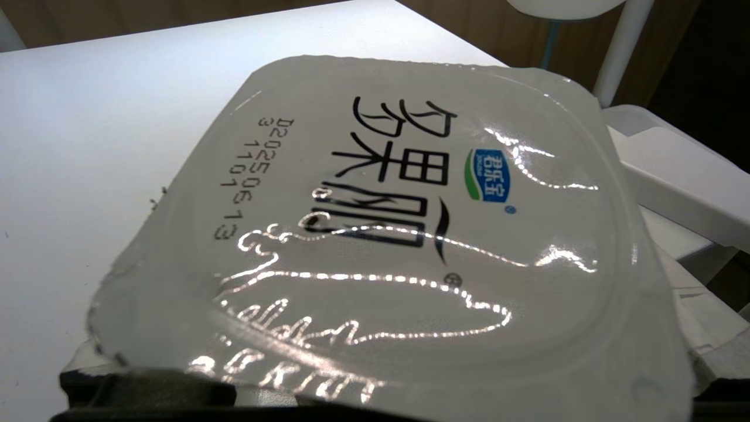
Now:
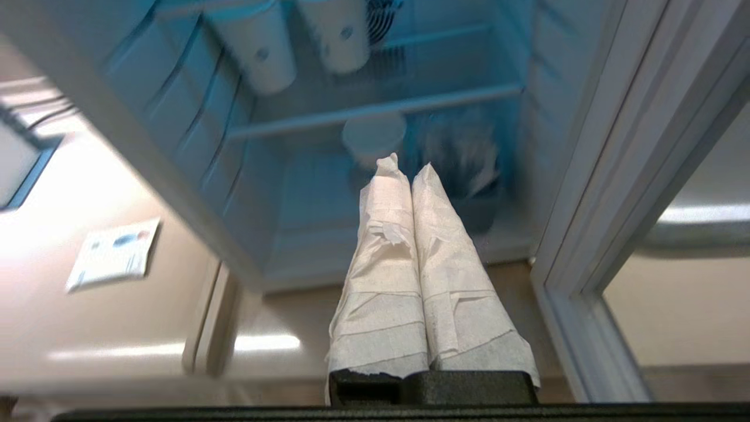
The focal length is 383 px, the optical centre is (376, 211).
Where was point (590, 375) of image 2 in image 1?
out of view
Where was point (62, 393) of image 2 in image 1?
out of view
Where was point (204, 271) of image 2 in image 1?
out of view
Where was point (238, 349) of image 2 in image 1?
out of view
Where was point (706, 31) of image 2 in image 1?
out of view
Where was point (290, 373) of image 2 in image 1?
out of view
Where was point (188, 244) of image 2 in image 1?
out of view
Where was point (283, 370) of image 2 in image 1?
out of view
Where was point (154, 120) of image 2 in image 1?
out of view
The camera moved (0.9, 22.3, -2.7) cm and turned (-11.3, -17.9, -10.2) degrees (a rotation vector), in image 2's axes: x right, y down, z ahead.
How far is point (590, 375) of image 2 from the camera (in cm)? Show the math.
Match in image 1: out of view, so can't triangulate
Depth ~ 33.7 cm
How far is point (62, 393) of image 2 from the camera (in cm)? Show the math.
Match in image 1: out of view, so can't triangulate
Depth ~ 48.9 cm
